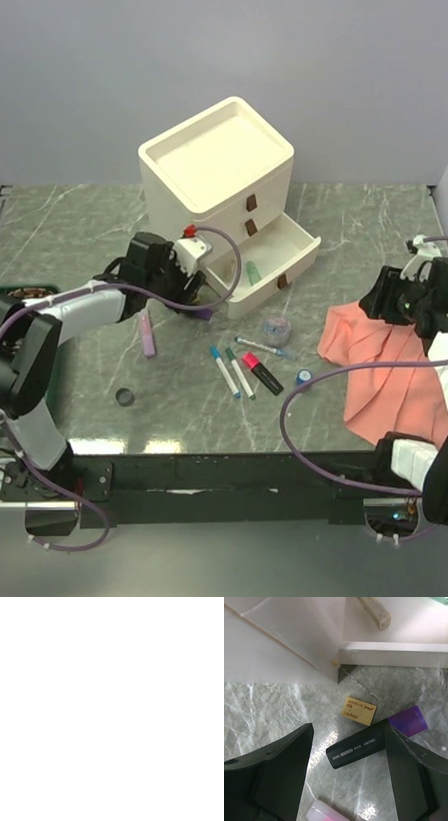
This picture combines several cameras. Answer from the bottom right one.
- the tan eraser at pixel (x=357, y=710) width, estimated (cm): 2
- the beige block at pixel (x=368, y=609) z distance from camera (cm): 18
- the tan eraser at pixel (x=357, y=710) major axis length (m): 0.03
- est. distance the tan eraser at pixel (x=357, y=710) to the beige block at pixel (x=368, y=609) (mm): 99
